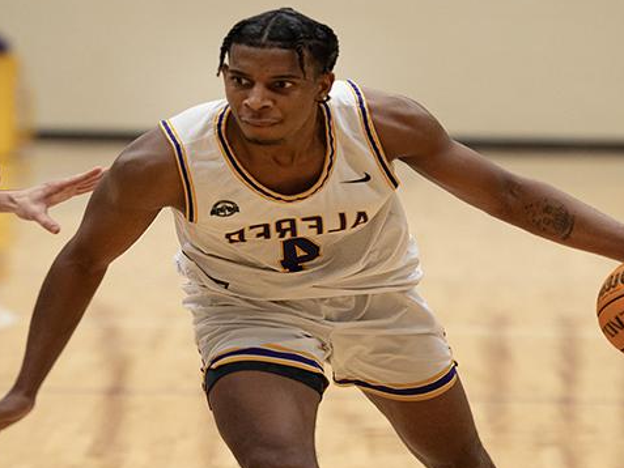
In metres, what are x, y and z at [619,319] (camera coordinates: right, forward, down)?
(0.83, 7.58, 0.23)

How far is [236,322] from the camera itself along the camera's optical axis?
7356mm

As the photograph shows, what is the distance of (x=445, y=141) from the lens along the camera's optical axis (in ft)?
23.9

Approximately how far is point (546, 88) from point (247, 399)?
86.0 ft

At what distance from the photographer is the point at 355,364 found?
7606 millimetres

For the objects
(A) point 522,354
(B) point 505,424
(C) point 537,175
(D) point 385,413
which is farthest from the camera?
(C) point 537,175

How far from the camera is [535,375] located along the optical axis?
1310 centimetres

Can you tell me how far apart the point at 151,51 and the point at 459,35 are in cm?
362

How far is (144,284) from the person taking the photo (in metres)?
17.4

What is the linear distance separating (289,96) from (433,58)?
26.2 metres

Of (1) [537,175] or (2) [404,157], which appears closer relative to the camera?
(2) [404,157]

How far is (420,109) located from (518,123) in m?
25.6

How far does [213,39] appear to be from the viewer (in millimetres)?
33035

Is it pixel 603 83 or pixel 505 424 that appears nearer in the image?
pixel 505 424

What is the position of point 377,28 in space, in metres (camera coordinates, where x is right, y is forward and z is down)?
(0.76, 32.59, -2.39)

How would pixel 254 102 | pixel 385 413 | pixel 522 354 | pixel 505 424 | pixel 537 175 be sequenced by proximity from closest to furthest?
pixel 254 102 < pixel 385 413 < pixel 505 424 < pixel 522 354 < pixel 537 175

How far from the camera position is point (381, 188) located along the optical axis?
725 cm

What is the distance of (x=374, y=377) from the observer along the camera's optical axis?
299 inches

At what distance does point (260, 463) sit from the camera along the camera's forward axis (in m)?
6.47

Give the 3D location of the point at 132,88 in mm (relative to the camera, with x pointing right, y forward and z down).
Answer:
(-2111, 33090, -1718)

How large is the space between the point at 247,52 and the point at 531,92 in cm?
2636

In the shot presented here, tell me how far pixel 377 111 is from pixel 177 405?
16.0 ft

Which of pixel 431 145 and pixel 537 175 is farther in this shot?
pixel 537 175
